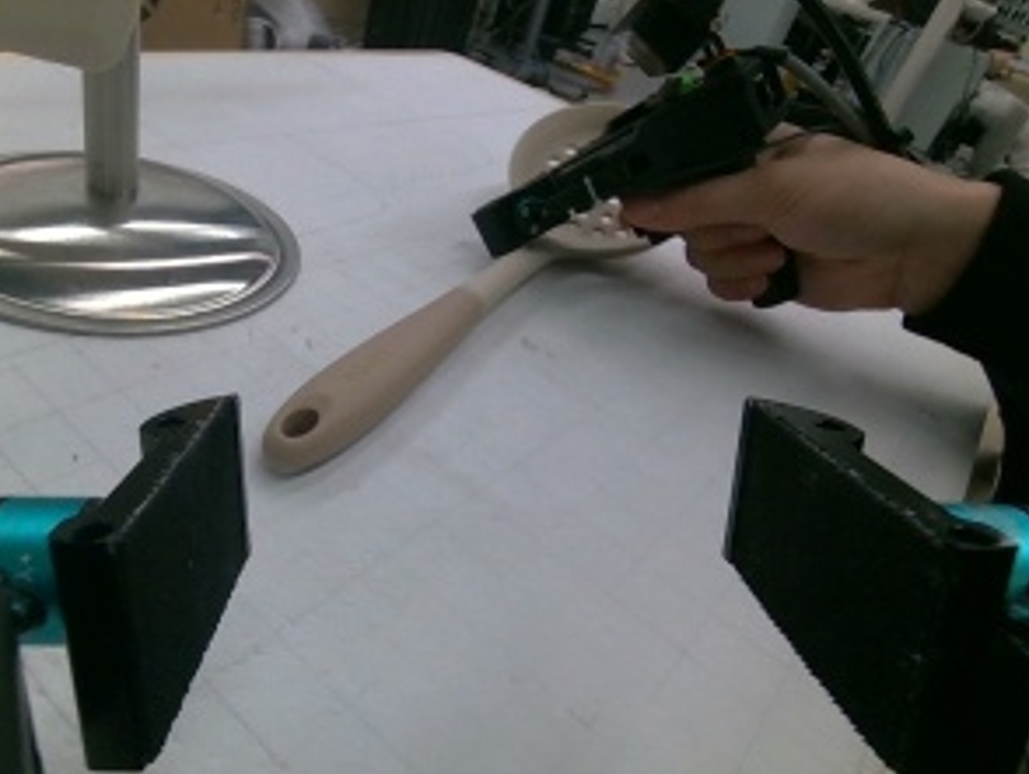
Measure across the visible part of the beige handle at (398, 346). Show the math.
Actual size ≈ 2.0 cm
Edge pixels: (385, 330), (423, 376)
Size in the image = √((423 − 385)² + (376 − 330)²) = 60 px
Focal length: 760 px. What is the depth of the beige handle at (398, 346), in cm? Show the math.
Distance = focal length × actual size / size in the image = 760 × 2.0 / 60 = 25.3 cm
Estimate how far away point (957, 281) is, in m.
0.311
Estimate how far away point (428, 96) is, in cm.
57.2
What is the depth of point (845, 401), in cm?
34.1
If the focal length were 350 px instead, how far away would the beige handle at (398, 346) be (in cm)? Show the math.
Distance = focal length × actual size / size in the image = 350 × 2.0 / 60 = 11.7 cm
